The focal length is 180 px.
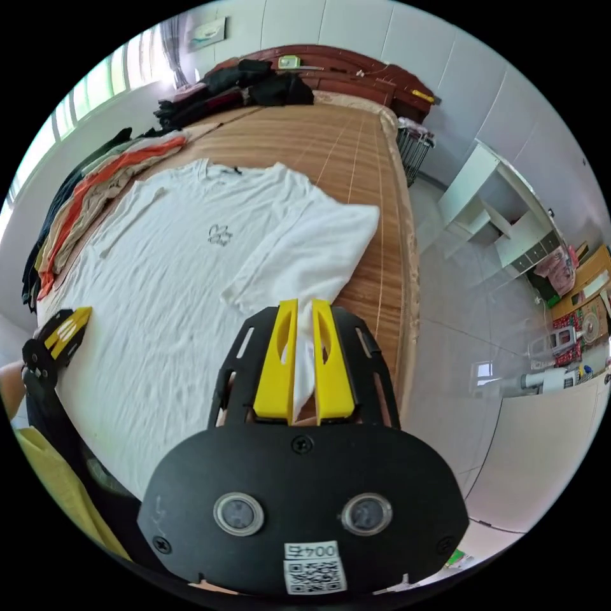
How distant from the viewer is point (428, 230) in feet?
3.710

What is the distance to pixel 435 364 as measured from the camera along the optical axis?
78.2cm

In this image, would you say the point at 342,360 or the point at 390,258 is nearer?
the point at 342,360

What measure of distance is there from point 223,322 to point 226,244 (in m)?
0.121

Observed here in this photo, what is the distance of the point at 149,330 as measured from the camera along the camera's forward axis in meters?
0.180

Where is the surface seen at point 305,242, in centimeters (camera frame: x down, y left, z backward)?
(-8.7, 0.3, -22.5)

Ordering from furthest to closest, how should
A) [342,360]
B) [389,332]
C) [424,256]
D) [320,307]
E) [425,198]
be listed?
[425,198] → [424,256] → [389,332] → [320,307] → [342,360]

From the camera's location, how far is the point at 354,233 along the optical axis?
0.740 feet

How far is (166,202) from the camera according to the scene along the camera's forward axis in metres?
0.275

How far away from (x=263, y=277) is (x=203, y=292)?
0.085 meters

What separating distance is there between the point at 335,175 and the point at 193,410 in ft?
1.573

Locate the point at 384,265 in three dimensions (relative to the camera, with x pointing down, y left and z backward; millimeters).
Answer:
(-64, -115, -244)

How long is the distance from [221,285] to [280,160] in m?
0.355

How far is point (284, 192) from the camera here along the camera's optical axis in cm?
28.8

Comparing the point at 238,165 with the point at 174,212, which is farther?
the point at 238,165

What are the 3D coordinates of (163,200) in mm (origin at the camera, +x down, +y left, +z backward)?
(-244, 328, -277)

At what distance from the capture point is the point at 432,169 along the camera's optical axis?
1255 millimetres

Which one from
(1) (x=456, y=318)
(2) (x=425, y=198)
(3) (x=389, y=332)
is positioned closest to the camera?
(3) (x=389, y=332)

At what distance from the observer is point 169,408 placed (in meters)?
0.147

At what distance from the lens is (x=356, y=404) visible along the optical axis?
6.1 cm

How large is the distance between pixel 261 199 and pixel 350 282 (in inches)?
8.62

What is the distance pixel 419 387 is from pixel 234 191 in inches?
41.42

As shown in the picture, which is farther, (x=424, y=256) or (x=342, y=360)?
(x=424, y=256)
